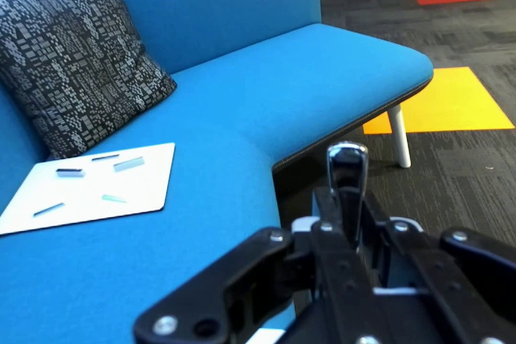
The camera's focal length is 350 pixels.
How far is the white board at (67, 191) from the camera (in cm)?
66.5
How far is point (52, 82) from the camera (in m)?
0.741
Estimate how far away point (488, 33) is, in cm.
232.2
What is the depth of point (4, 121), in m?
0.700
